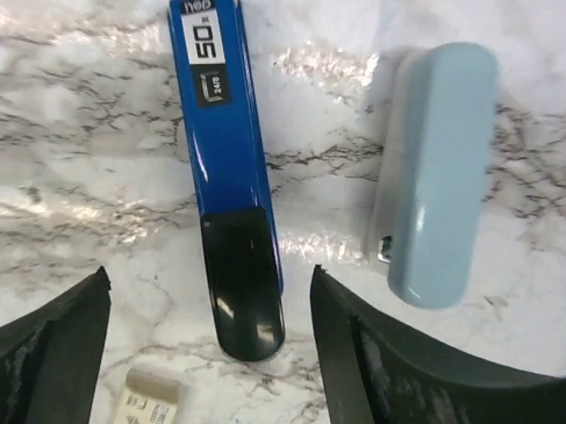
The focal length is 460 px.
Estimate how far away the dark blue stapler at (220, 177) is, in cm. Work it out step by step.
Physical size ≈ 2.8 cm
Endpoints: (194, 182), (265, 171)
Size in pixels = √((265 − 194)² + (182 − 171)²) = 72 px
Depth = focal length × physical size / size in pixels = 460 × 2.8 / 72 = 17.9 cm
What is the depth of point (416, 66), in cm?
18.1
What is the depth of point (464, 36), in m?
0.20
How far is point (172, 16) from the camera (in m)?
0.17
